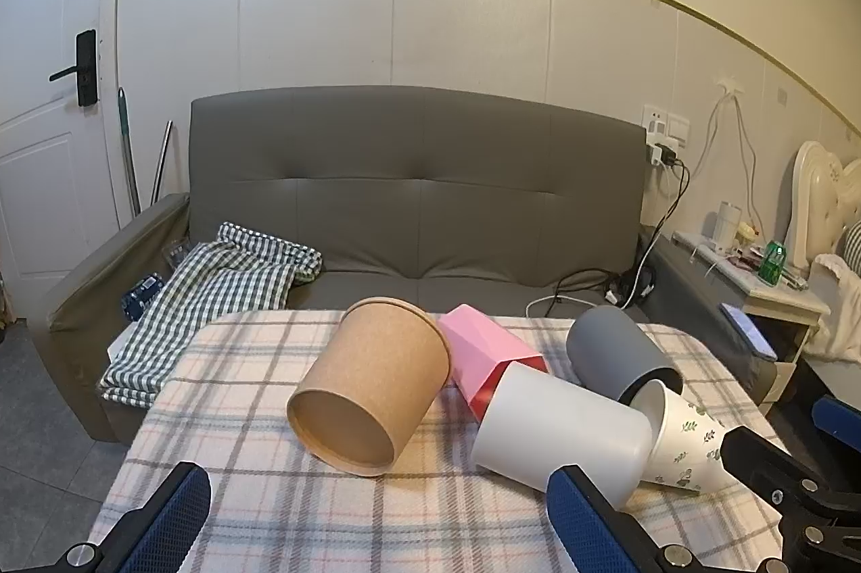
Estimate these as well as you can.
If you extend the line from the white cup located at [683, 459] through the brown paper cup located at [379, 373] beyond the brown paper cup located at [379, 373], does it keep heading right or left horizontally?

left

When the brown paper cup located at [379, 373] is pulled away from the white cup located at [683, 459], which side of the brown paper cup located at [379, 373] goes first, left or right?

left

